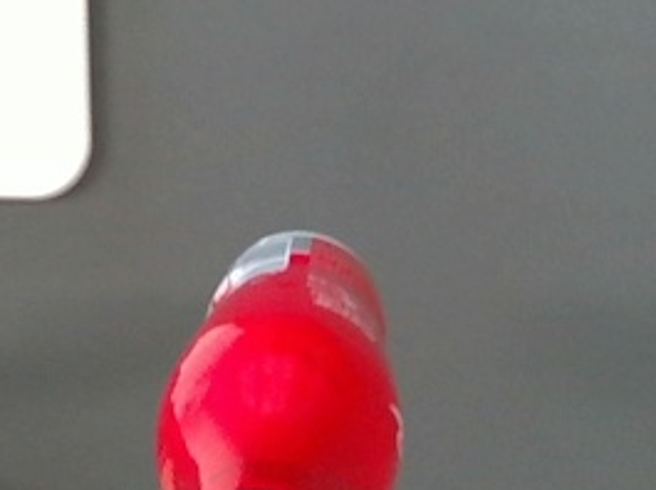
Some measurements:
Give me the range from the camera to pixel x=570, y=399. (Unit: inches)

Estimated at 22.5 inches.

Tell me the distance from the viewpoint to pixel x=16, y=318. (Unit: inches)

It's roughly 22.0 inches from the lens.

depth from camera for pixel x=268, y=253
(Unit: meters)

0.250 meters from the camera.

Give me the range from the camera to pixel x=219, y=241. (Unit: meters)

Roughly 0.552 meters from the viewpoint.

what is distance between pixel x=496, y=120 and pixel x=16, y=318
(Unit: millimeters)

approx 302 millimeters

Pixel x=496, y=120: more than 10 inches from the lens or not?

Yes.

